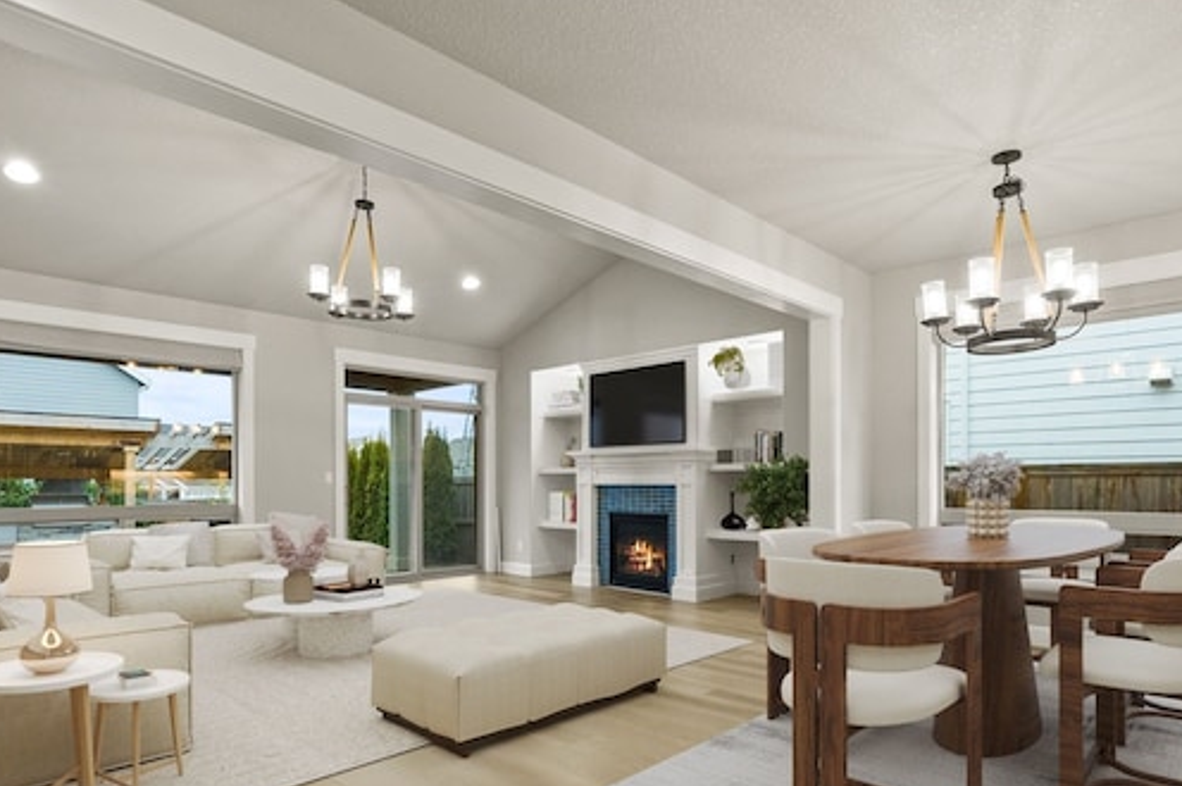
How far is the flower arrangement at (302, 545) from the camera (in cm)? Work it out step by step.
Edges: (270, 535), (328, 535)
True size ≈ 34.5 cm
Size in pixels = 328 − 270 = 58 px
Focal length ≈ 720 px
Distance = focal length × true size ÷ size in pixels = 720 × 34.5 ÷ 58 = 428.3 cm
